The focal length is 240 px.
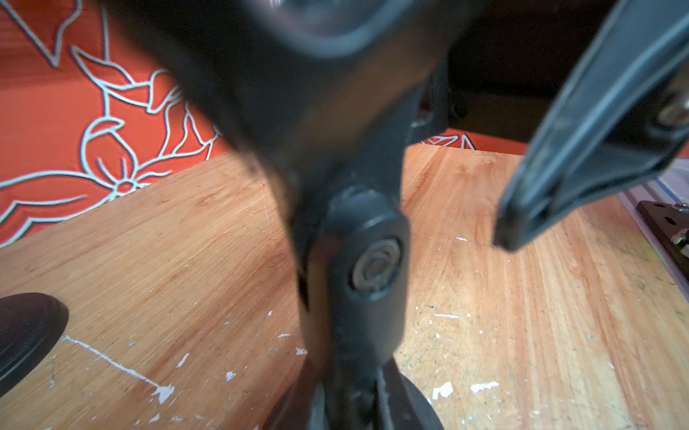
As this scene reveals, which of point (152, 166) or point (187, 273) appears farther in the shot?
point (152, 166)

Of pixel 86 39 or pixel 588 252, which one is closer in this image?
pixel 588 252

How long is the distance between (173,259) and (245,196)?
14.0 cm

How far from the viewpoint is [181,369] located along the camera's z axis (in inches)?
7.18

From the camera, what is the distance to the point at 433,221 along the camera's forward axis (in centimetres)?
31.6

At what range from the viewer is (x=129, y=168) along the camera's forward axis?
44.3cm

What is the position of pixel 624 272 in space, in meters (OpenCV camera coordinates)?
(0.269, 0.059, 0.236)

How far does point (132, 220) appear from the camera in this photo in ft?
1.151

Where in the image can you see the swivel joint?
[373, 267]

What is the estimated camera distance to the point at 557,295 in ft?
0.715

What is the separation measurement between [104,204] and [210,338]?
0.358m

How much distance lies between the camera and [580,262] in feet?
0.811

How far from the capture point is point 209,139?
0.566 metres

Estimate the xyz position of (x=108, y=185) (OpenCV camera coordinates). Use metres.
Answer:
(-0.422, -0.036, 0.423)

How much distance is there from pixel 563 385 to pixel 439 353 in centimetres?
7.9

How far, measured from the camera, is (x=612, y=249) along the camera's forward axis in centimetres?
25.9

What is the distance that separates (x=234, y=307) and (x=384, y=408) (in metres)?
0.203

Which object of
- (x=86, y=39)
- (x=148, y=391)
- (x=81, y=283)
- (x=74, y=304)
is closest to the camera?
(x=148, y=391)
